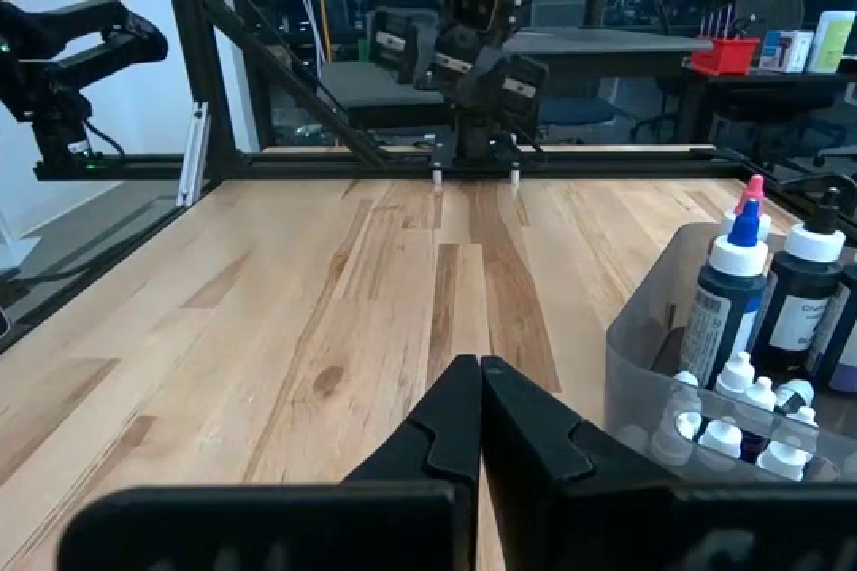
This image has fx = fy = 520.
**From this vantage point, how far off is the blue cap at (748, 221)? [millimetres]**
279

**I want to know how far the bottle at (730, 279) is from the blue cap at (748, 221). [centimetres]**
3.3

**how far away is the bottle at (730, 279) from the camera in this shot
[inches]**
11.1

